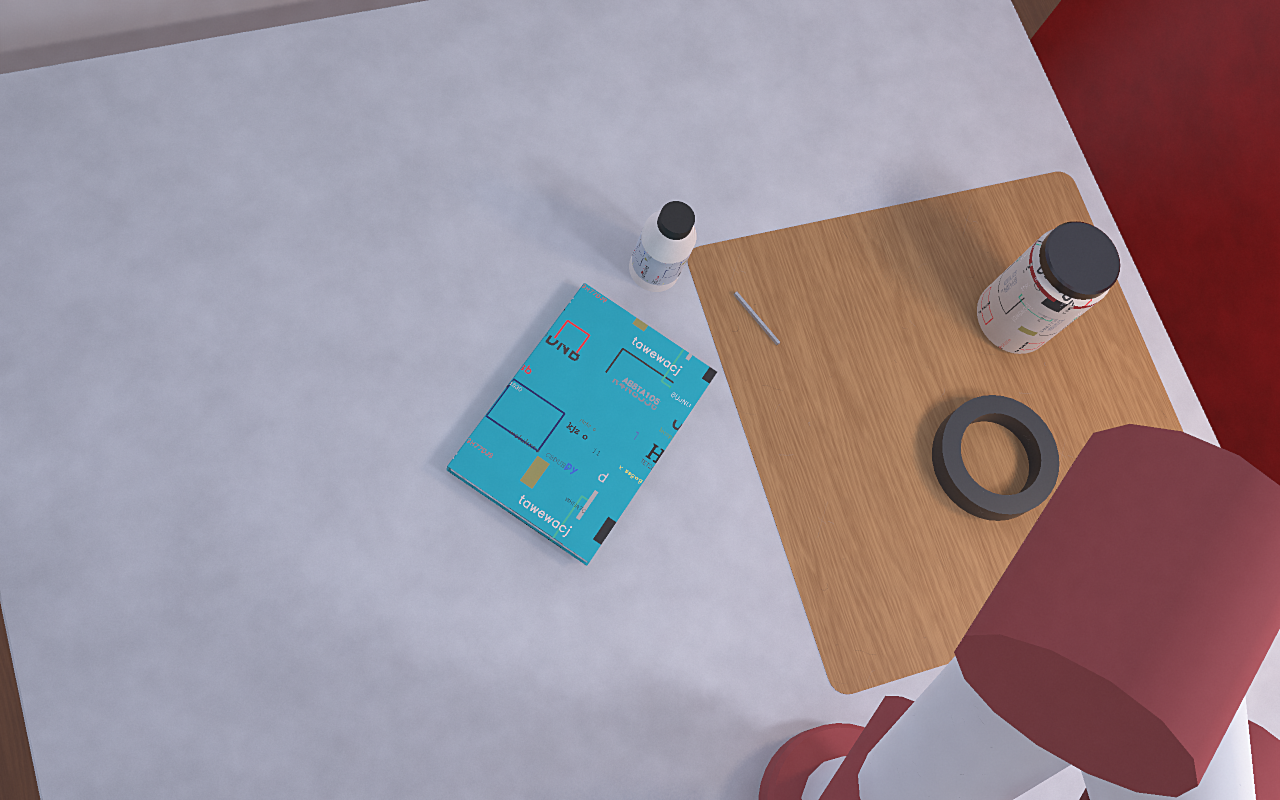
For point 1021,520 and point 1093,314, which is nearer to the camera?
point 1021,520

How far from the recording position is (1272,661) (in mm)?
1177

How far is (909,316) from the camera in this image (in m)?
1.224

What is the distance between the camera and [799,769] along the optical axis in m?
1.034

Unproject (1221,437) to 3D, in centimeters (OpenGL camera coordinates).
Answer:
(72.2, -4.7, -163.2)

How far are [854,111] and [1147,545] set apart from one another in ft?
2.881

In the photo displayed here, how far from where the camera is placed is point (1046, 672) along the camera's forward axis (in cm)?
47.9

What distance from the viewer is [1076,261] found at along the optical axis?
3.644 ft

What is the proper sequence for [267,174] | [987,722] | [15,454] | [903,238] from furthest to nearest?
[903,238] → [267,174] → [15,454] → [987,722]

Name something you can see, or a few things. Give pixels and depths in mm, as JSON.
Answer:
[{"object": "jar", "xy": [1048, 287], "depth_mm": 1118}]

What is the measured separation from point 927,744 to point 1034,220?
72.3 cm

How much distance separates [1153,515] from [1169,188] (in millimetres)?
1250

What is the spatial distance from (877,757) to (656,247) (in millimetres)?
475

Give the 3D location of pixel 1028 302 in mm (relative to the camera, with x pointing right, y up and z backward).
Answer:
(339, 85, -1147)

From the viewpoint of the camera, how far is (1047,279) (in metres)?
1.114

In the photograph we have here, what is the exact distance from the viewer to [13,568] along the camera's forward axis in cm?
101.0

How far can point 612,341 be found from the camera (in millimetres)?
1147

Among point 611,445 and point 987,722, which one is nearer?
point 987,722
